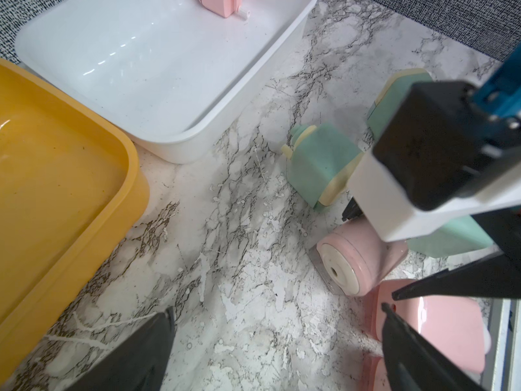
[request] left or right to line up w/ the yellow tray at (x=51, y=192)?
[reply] left
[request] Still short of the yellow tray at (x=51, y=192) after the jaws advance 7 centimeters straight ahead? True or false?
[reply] true
